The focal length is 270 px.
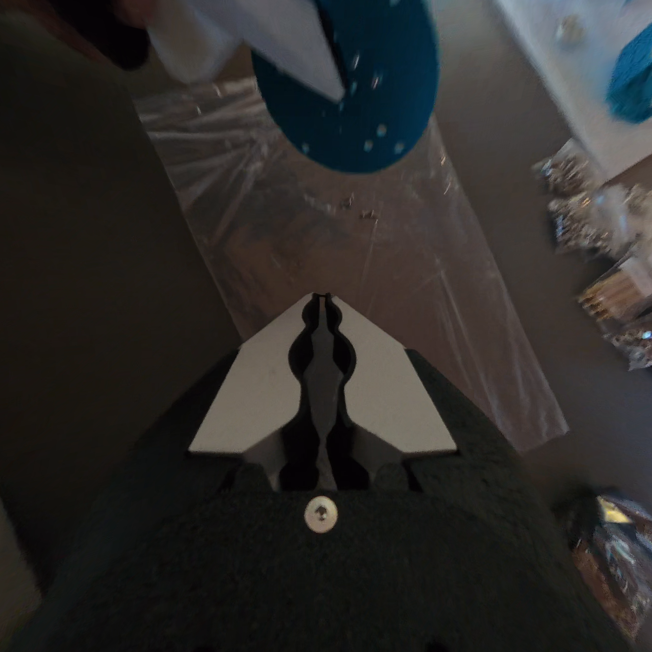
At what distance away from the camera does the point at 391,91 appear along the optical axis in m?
0.109

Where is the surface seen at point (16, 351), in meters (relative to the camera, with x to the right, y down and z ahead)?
(-0.174, 0.015, 0.154)

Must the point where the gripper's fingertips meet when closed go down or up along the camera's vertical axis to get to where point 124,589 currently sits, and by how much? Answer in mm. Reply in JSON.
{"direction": "down", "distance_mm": 55}

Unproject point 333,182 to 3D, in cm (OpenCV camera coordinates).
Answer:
(0.5, -9.6, 18.3)

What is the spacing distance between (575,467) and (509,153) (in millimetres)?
228

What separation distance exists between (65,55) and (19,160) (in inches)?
2.83

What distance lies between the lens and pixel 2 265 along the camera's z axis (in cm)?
15.6

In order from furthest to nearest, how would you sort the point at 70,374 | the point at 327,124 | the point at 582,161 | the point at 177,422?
the point at 582,161
the point at 70,374
the point at 327,124
the point at 177,422

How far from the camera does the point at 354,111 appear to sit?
0.122 metres

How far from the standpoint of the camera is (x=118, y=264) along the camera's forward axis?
6.44 inches

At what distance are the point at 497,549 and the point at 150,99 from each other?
25.9 centimetres

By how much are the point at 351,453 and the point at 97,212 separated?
0.198 metres

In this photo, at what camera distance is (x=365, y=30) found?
96 mm

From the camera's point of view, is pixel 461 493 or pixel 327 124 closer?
pixel 461 493

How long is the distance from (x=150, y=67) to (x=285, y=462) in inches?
9.64

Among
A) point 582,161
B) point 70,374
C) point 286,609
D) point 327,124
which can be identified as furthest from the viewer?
point 582,161

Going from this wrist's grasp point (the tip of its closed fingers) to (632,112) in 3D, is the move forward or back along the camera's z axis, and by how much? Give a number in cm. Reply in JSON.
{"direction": "forward", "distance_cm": 5.5}

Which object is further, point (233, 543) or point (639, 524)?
point (639, 524)

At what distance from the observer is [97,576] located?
0.045 meters

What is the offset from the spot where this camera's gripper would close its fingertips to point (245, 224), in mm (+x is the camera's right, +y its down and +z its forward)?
(-51, -49, 22)

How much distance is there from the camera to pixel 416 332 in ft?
0.602

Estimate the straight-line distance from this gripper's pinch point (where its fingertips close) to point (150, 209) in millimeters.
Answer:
122

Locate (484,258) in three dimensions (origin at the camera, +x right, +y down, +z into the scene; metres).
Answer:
(0.111, -0.047, 0.192)

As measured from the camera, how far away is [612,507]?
0.164 m

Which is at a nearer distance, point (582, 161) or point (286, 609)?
point (286, 609)

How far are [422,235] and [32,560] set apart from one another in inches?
11.61

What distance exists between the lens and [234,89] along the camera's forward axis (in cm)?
17.8
